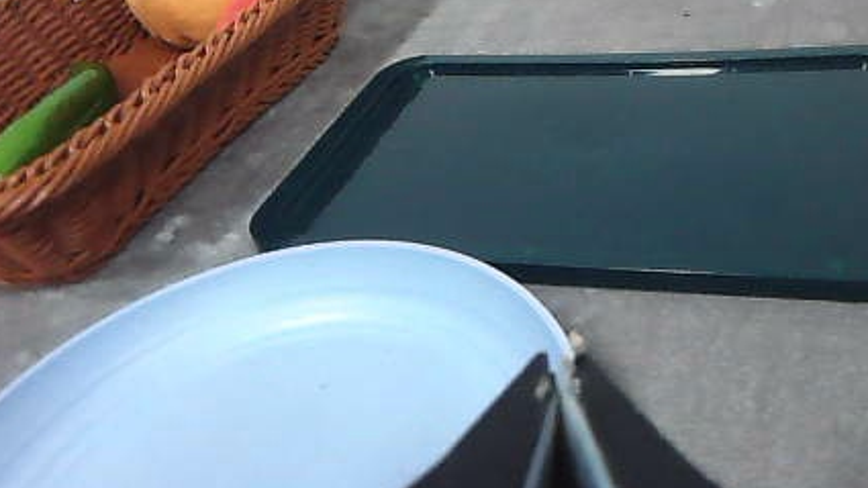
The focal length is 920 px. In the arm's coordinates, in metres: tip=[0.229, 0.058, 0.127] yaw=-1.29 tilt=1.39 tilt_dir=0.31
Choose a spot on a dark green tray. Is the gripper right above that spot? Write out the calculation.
Dark green tray: pixel (625, 164)
Spot straight below the gripper: below the picture
Gap right in the picture: about 0.014 m
Gap up in the picture: about 0.245 m
Picture right, in the arm's axes = (cos(yaw), sin(yaw)) = (cos(-1.29), sin(-1.29)) = (0.277, -0.961)
Picture up, in the arm's axes = (-sin(yaw), cos(yaw)) = (0.961, 0.277)
Move = gap right * picture right + gap up * picture up = 0.014 * (0.277, -0.961) + 0.245 * (0.961, 0.277) = (0.239, 0.054) m
New position = tip + move = (0.229, 0.058) + (0.239, 0.054) = (0.468, 0.112) m
Distance to move = sqrt(0.239^2 + 0.054^2) = 0.245 m
Lined up (within 0.02 m)? 0.245 >= 0.02, so no
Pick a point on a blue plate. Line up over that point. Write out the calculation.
Blue plate: pixel (197, 407)
Spot straight below the gripper: below the picture
Gap right in the picture: about -0.137 m
Gap up in the picture: about 0.135 m
Picture right, in the arm's axes = (cos(yaw), sin(yaw)) = (cos(-1.29), sin(-1.29)) = (0.277, -0.961)
Picture up, in the arm's axes = (-sin(yaw), cos(yaw)) = (0.961, 0.277)
Move = gap right * picture right + gap up * picture up = -0.137 * (0.277, -0.961) + 0.135 * (0.961, 0.277) = (0.092, 0.169) m
New position = tip + move = (0.229, 0.058) + (0.092, 0.169) = (0.321, 0.227) m
Distance to move = sqrt(0.092^2 + 0.169^2) = 0.192 m
Lined up to begin with (within 0.02 m)? 0.192 >= 0.02, so no
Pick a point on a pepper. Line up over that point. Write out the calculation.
Pepper: pixel (37, 127)
Spot straight below the gripper: below the picture
Gap right in the picture: about -0.248 m
Gap up in the picture: about 0.285 m
Picture right, in the arm's axes = (cos(yaw), sin(yaw)) = (cos(-1.29), sin(-1.29)) = (0.277, -0.961)
Picture up, in the arm's axes = (-sin(yaw), cos(yaw)) = (0.961, 0.277)
Move = gap right * picture right + gap up * picture up = -0.248 * (0.277, -0.961) + 0.285 * (0.961, 0.277) = (0.205, 0.317) m
New position = tip + move = (0.229, 0.058) + (0.205, 0.317) = (0.434, 0.375) m
Distance to move = sqrt(0.205^2 + 0.317^2) = 0.378 m
Lined up to begin with (within 0.02 m)? 0.378 >= 0.02, so no
